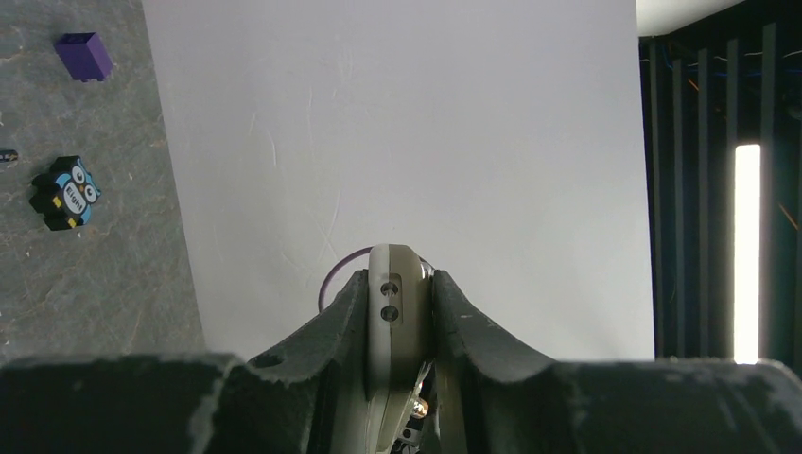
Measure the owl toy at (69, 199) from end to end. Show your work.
Real span ≈ 5.5 cm
Opposite edges: (49, 172), (86, 222)
Apparent span = √((86 - 49)² + (222 - 172)²) = 62 px
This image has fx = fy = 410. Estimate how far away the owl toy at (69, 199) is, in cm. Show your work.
Depth = focal length × real span / apparent span = 410 × 5.5 / 62 = 36.4 cm
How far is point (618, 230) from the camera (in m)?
0.87
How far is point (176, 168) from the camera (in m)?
0.71
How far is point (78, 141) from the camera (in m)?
0.44
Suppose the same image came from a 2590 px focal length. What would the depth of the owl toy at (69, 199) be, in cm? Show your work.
Depth = focal length × real span / apparent span = 2590 × 5.5 / 62 = 229.8 cm
